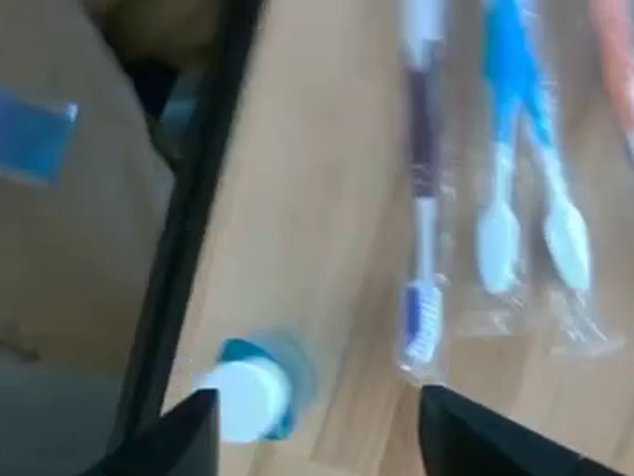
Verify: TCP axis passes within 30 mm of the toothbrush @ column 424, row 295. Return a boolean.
false

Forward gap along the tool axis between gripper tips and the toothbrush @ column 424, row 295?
0.115 m

